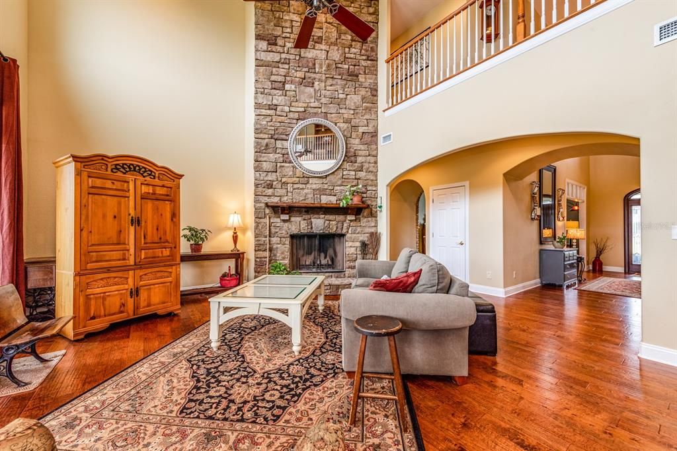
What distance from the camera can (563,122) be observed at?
9.71ft

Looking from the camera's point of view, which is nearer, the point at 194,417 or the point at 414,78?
the point at 194,417

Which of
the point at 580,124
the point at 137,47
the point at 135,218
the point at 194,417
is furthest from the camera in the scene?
the point at 137,47

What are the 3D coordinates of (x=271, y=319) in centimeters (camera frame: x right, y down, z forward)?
(-83, 116, 360)

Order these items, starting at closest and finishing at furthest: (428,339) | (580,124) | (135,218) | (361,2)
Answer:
(428,339)
(580,124)
(135,218)
(361,2)

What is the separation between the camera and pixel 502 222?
16.1 feet

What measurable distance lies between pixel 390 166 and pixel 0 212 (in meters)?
4.98

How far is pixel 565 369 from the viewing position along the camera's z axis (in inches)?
94.0

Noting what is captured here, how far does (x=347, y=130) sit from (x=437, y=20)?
10.1ft

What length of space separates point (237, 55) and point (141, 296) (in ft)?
14.9

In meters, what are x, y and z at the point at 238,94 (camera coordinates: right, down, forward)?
(-1.88, -2.49, 5.52)

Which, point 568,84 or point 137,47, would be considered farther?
point 137,47

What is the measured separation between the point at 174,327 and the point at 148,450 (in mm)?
2091

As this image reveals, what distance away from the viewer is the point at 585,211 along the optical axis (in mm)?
8195

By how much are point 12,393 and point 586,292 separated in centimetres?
738

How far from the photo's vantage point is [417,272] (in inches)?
91.3

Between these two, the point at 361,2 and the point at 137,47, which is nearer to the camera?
the point at 137,47

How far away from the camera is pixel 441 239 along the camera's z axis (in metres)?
5.93

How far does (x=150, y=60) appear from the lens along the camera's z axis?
15.5 ft

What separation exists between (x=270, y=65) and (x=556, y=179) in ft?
21.3

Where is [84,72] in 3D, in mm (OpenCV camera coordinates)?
(-3650, -2199, 4207)

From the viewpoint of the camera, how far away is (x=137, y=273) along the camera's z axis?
348 cm

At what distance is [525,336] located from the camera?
122 inches
